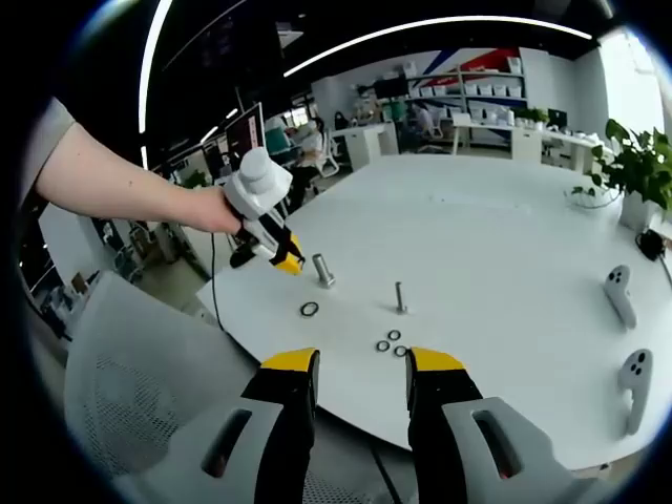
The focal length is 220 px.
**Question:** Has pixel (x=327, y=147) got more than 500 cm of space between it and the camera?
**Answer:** no

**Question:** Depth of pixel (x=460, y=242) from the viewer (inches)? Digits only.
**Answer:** 16.7

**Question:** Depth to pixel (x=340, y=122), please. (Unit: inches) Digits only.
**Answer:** 178.9

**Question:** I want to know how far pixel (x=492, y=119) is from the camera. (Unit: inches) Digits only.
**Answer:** 83.4

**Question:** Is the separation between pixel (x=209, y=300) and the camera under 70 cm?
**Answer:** yes

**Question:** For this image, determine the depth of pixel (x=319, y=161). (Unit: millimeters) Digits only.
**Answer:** 2689

